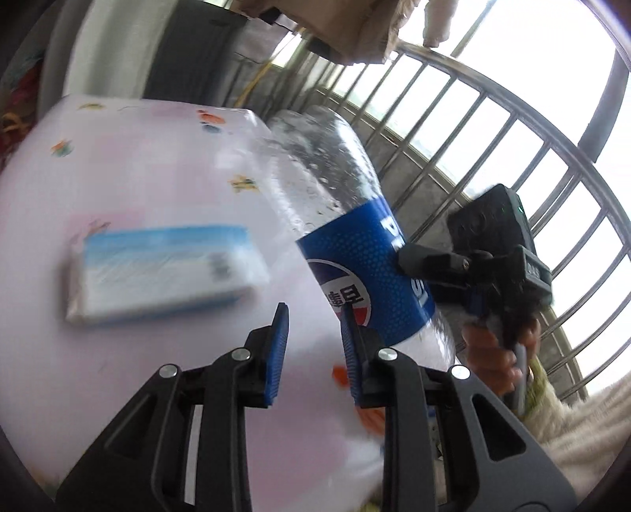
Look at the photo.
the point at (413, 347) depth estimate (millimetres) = 124
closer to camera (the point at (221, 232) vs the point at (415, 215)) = point at (221, 232)
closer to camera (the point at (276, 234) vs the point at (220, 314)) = point at (220, 314)
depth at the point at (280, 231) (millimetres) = 292
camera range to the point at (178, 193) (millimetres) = 247
